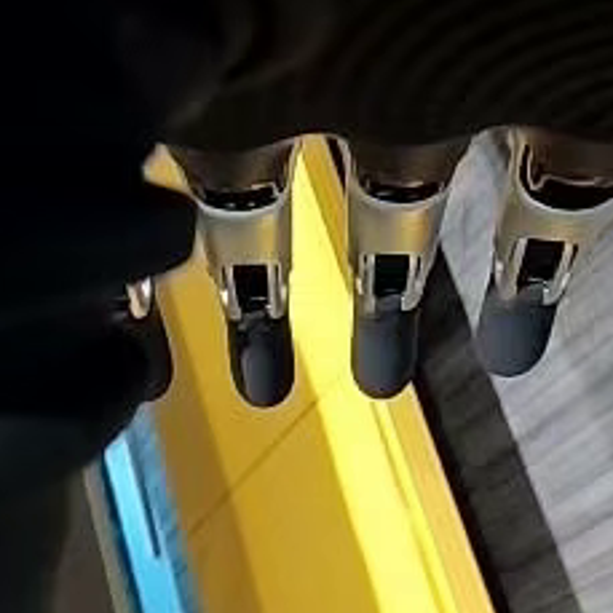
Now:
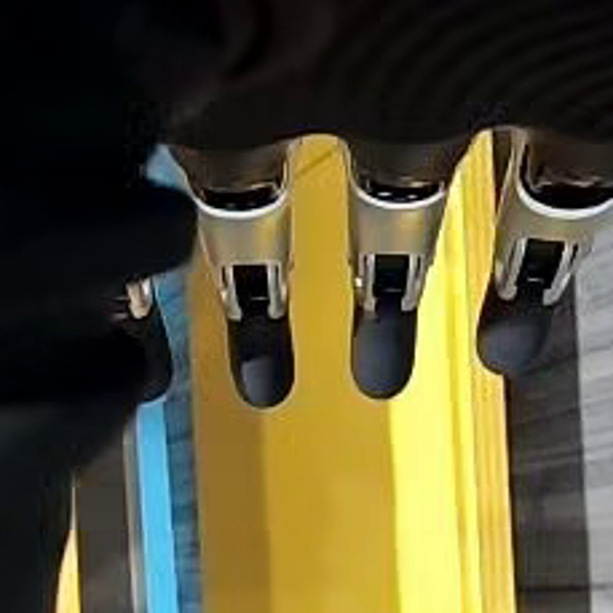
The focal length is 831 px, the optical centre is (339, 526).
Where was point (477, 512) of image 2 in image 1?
out of view
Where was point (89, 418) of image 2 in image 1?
on the gripper
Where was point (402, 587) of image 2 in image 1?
out of view
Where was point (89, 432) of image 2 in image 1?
on the gripper
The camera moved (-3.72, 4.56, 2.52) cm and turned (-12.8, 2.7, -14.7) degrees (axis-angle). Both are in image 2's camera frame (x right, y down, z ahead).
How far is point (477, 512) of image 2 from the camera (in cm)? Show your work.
Match in image 1: out of view, so can't triangulate
Estimated depth ≈ 61.5 cm
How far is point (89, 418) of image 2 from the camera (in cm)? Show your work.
Match in image 1: it moves with the camera, so can't triangulate
Estimated depth ≈ 6.2 cm
